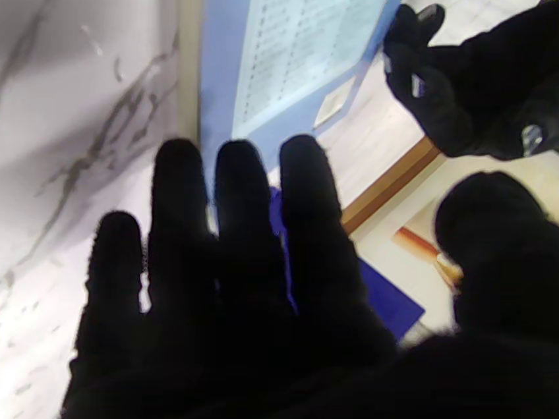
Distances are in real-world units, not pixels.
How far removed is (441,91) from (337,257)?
0.485 ft

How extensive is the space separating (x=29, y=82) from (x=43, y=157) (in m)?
0.025

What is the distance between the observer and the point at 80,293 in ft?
0.535

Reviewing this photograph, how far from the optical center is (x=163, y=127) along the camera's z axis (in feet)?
0.452

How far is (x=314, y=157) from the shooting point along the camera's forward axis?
11.5 cm

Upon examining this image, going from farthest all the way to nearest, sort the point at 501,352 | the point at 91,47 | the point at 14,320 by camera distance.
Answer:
the point at 14,320, the point at 91,47, the point at 501,352

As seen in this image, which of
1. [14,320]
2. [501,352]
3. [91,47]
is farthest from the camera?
[14,320]

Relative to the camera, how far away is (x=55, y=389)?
8.31 inches

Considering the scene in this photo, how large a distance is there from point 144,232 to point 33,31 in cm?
9.7

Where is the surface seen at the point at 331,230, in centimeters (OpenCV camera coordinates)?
(1.4, 0.6, 10.5)

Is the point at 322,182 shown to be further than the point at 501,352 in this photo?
Yes

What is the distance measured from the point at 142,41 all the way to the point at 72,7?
0.084 ft

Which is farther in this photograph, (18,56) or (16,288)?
(16,288)

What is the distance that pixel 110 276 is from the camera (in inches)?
3.95

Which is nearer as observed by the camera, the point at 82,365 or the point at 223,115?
the point at 82,365

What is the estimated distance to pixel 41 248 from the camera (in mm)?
120

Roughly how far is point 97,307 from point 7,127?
5.5cm

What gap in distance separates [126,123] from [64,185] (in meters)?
0.030

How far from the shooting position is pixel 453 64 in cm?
24.0

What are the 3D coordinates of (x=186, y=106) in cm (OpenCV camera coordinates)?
(-3.6, -3.9, 13.3)

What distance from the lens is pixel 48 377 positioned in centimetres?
19.1

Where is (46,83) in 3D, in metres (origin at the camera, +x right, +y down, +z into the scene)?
(-0.060, -0.033, 0.083)

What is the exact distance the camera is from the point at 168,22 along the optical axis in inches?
4.17
